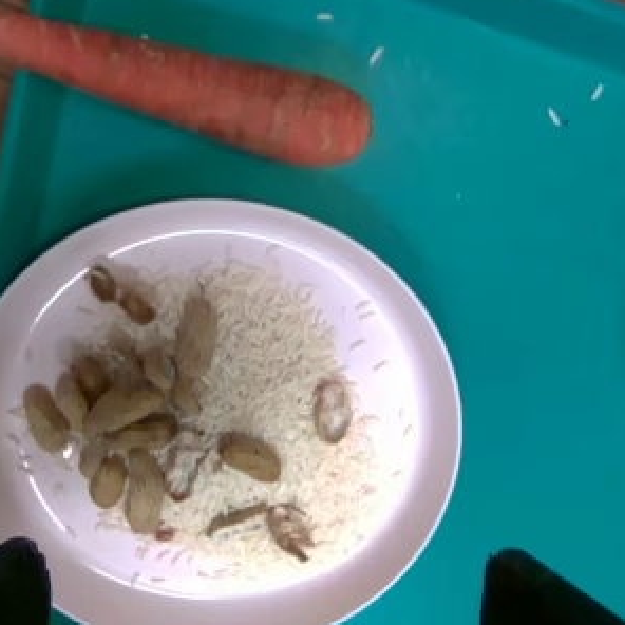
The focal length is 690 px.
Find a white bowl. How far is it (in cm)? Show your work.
Pixel: (142, 598)
Endpoints: (44, 254), (376, 597)
Size in pixels = √((376 - 44)² + (597 - 254)²) = 477 px
Actual size ≈ 18.6 cm
Depth = focal length × actual size / size in pixels = 690 × 18.6 / 477 = 26.9 cm
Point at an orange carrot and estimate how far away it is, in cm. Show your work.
Pixel: (277, 110)
Endpoints: (155, 117), (172, 46)
Size in pixels = √((172 - 155)² + (117 - 46)²) = 73 px
Actual size ≈ 2.2 cm
Depth = focal length × actual size / size in pixels = 690 × 2.2 / 73 = 20.8 cm
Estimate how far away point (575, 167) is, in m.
0.251
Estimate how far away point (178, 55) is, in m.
0.209
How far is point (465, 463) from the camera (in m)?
0.286
